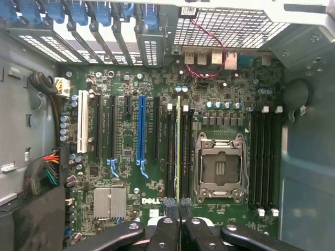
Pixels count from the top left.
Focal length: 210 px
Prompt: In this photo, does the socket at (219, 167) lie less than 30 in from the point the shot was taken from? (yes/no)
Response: Yes

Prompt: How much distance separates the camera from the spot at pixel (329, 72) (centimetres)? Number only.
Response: 22.1

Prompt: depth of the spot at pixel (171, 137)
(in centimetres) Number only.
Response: 29.5

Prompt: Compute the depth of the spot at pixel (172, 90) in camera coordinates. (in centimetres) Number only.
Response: 29.8

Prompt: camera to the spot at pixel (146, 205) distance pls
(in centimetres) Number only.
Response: 29.7

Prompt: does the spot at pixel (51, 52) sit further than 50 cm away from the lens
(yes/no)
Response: No

